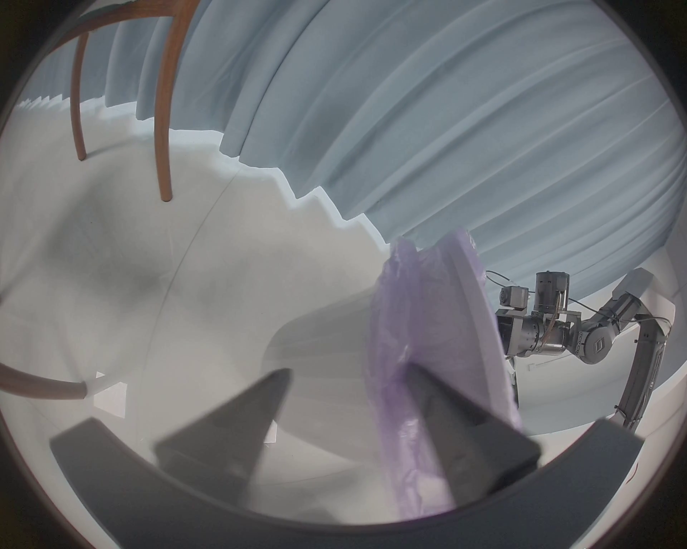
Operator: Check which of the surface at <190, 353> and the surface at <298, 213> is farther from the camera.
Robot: surface at <298, 213>
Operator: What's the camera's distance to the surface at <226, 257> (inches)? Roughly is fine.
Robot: 14
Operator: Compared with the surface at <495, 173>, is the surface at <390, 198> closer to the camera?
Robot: No
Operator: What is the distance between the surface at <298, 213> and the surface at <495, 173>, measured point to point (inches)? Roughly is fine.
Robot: 24
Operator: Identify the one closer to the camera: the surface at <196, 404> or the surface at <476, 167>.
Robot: surface at <196, 404>
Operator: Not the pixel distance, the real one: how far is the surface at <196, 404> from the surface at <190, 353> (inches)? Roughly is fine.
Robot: 4
